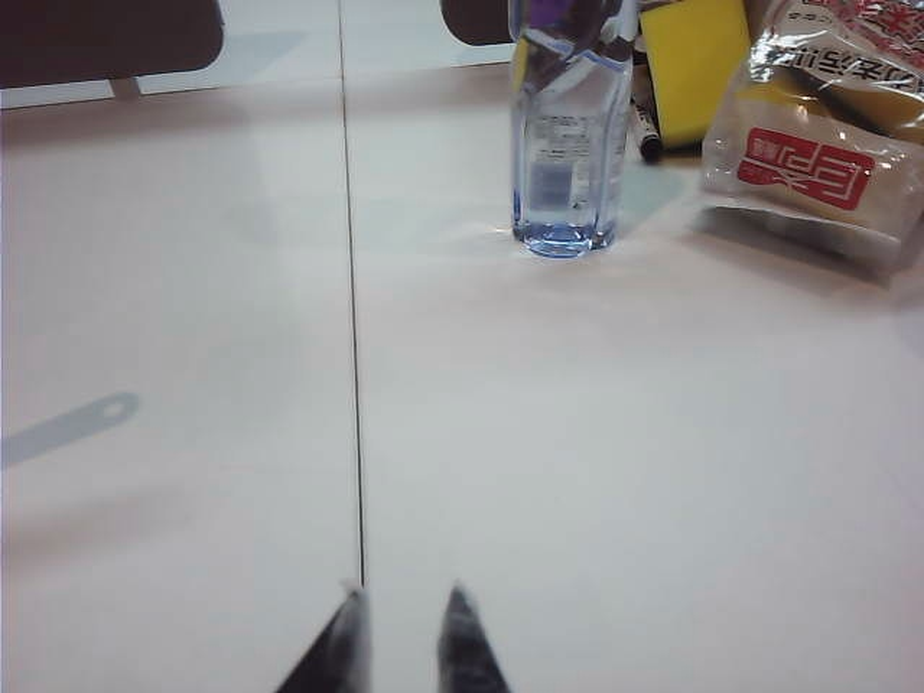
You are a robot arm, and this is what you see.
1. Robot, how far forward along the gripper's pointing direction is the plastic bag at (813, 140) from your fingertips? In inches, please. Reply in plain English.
Along where the gripper points, the separation between its tips and the plastic bag at (813, 140) is 11.2 in.
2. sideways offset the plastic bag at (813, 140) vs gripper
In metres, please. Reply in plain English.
Relative to the jaws, the side-to-side position of the plastic bag at (813, 140) is 0.179 m to the right.
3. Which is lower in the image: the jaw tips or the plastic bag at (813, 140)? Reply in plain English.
The jaw tips are lower in the image.
